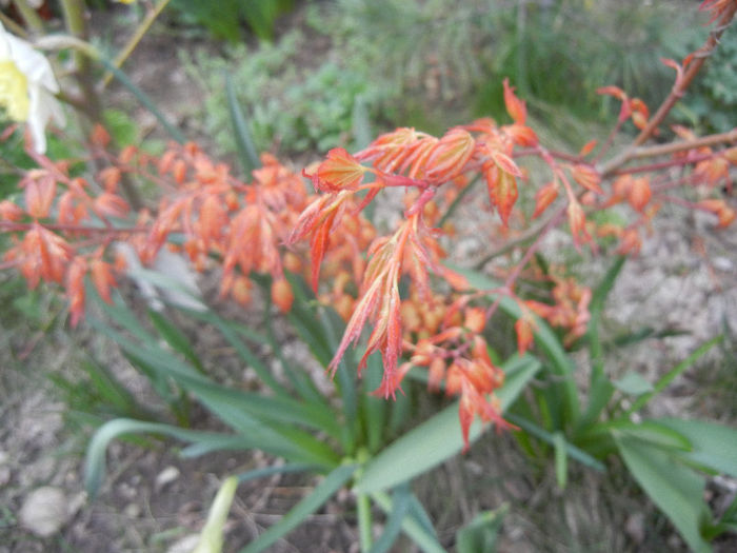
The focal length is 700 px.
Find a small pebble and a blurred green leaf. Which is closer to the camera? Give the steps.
Small pebble: at (44, 511), depth ~ 59.9 cm
Blurred green leaf: at (437, 436), depth ~ 47.4 cm
Depths: 47.4 < 59.9
Closer to the camera: blurred green leaf
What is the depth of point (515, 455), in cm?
59.3
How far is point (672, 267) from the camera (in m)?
0.732
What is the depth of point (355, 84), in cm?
86.4
